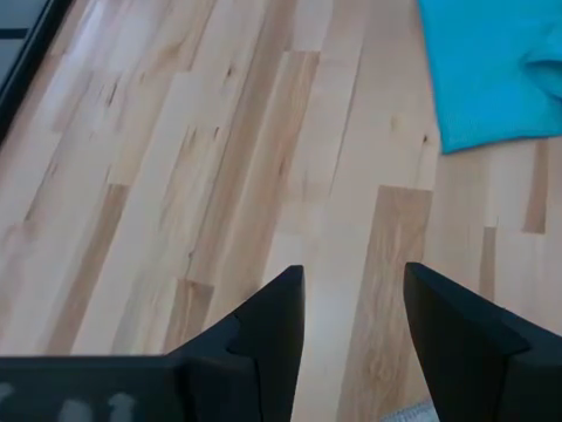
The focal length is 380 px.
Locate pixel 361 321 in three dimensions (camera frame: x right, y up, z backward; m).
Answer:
(0.065, -0.089, -0.299)

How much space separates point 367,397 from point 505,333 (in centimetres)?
25.1

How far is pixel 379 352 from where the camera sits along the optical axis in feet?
0.941

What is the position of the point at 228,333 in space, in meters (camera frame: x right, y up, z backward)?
(-0.009, -0.021, -0.066)

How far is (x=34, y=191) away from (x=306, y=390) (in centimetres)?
39.1

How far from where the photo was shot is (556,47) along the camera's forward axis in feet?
0.982

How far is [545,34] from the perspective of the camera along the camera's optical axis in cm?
31.6

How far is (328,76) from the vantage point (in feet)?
1.277

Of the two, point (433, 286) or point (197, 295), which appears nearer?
point (433, 286)

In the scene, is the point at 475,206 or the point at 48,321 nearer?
the point at 475,206

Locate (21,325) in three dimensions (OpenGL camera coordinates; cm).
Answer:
(-26.5, -11.7, -41.1)

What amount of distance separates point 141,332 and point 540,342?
1.186 feet

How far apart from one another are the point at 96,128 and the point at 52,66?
5.88 inches

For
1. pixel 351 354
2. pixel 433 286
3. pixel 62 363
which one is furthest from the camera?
pixel 351 354

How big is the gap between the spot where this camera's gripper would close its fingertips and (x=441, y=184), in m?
0.241

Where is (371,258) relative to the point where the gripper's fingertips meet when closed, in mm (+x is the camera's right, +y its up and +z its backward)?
(56, -20, -205)

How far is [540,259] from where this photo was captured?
269 mm

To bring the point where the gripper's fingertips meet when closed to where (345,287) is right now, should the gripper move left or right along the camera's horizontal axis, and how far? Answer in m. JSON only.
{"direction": "right", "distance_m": 0.034}

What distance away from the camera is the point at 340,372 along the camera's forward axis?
29.2cm

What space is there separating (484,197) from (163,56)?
40.0 cm

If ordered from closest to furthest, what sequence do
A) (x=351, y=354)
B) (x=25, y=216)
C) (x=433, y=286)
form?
(x=433, y=286) → (x=351, y=354) → (x=25, y=216)

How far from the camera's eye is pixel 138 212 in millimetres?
410

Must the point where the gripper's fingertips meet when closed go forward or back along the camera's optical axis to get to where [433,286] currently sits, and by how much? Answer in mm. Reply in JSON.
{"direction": "back", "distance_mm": 24}

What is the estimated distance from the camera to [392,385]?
0.906 feet

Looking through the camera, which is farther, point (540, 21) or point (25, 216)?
point (25, 216)

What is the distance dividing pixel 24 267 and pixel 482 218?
1.534 ft

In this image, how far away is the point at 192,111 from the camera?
1.420ft
